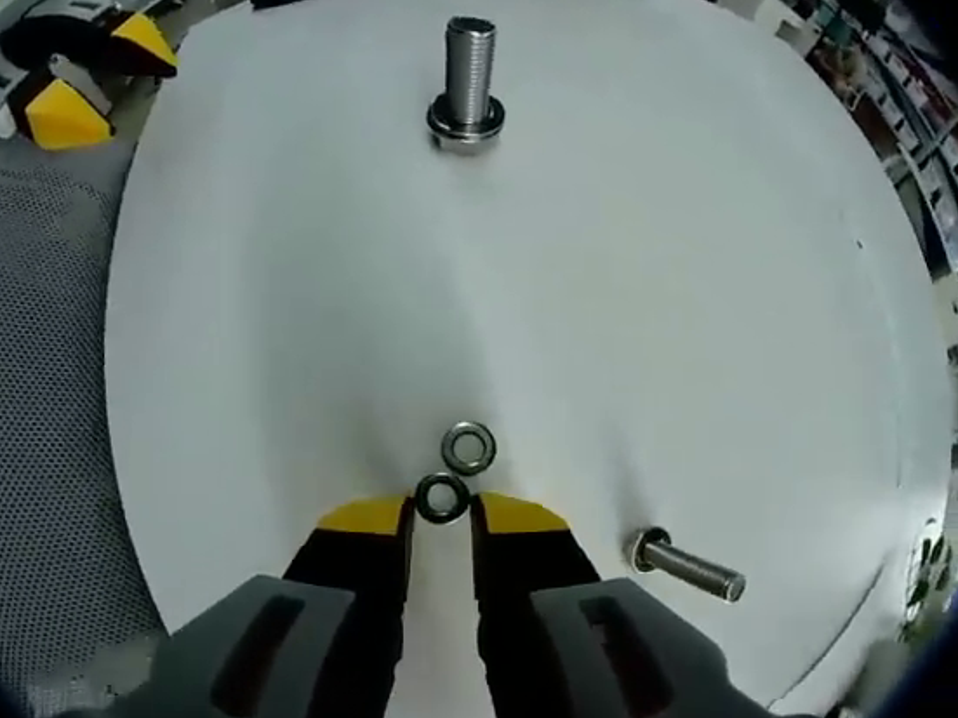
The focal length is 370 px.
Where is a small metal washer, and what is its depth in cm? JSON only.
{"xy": [466, 428], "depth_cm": 13.1}
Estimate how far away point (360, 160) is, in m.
0.17
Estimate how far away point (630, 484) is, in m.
0.12
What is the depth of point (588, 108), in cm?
17.4
